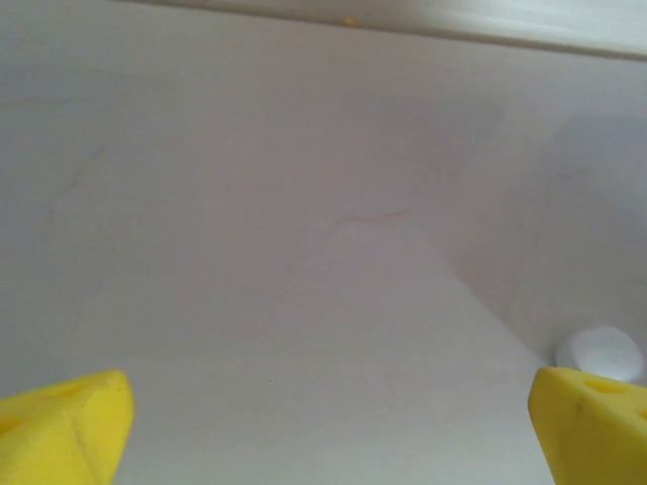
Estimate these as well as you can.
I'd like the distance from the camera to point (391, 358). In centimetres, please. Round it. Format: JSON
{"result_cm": 28}

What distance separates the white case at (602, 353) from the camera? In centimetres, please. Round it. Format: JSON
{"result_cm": 28}

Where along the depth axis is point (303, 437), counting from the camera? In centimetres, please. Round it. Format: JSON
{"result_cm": 25}

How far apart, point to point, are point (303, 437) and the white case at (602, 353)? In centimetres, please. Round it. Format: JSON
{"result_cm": 22}

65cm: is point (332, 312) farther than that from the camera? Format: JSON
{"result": false}

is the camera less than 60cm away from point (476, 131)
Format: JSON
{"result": true}

